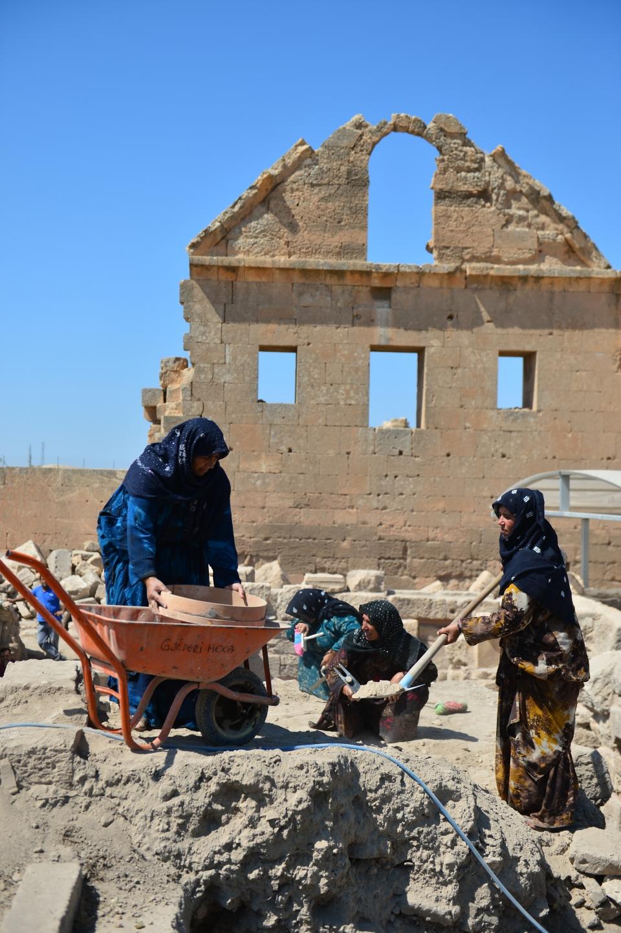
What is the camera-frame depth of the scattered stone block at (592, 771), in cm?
509.0
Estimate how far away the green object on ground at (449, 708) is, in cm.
693.0
